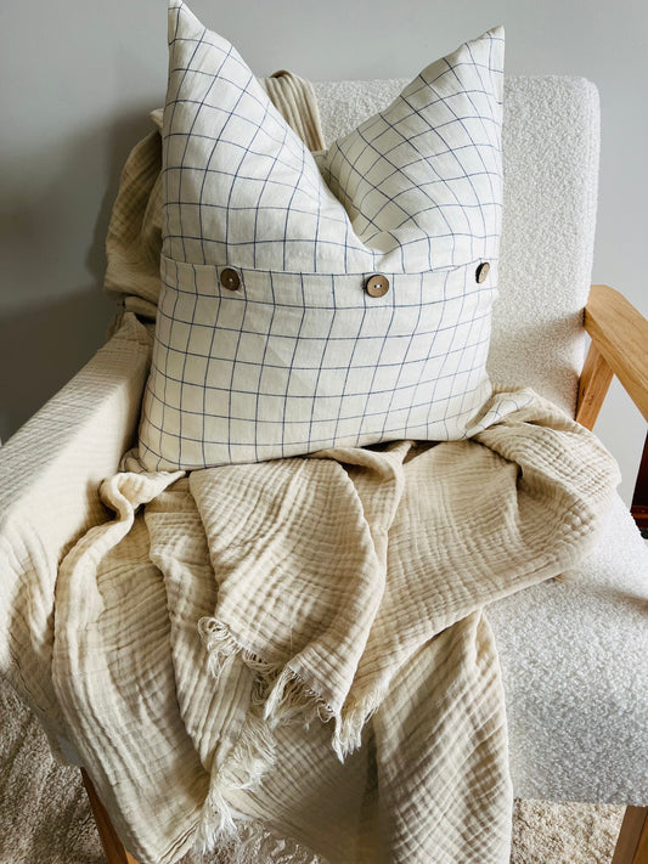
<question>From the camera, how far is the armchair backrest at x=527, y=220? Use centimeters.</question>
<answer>131.9</answer>
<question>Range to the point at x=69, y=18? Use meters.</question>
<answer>1.354</answer>
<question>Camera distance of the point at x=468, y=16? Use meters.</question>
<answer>1.337</answer>
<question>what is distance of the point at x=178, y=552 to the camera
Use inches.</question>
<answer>40.5</answer>
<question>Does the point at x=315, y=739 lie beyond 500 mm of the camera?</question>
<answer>Yes.</answer>
